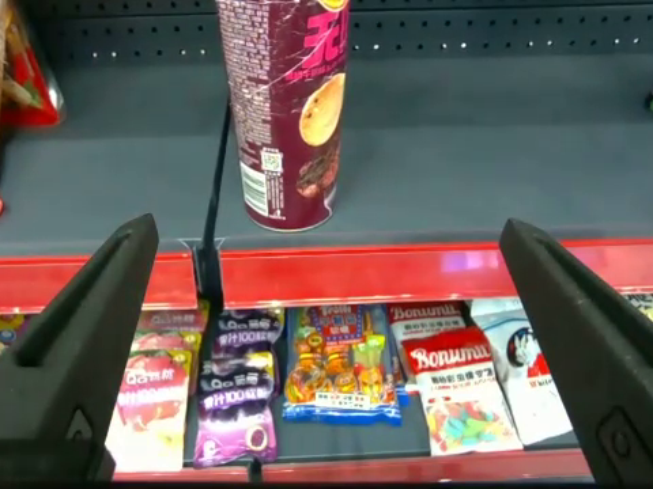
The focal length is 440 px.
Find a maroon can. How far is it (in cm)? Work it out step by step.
Pixel: (278, 122)
Opposite edges: (231, 115), (342, 115)
Apparent size = 342 - 231 = 111 px
Physical size ≈ 6.3 cm
Distance = focal length * physical size / apparent size = 440 * 6.3 / 111 = 25.0 cm
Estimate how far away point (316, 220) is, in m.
0.296
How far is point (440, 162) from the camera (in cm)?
35.8
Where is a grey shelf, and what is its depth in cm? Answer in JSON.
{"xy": [478, 177], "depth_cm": 34.3}
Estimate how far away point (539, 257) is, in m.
0.109
